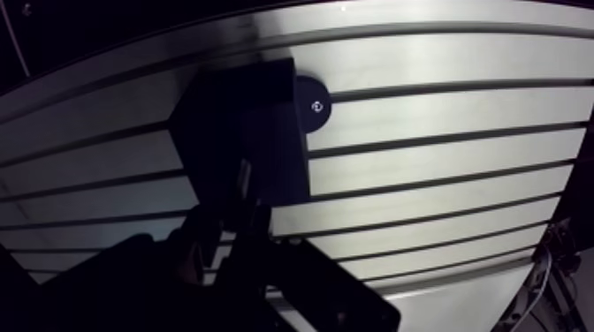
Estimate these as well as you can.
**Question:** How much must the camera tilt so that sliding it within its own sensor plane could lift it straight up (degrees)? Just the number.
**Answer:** 53

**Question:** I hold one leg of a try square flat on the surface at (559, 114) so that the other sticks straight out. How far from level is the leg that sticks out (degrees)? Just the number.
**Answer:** 90

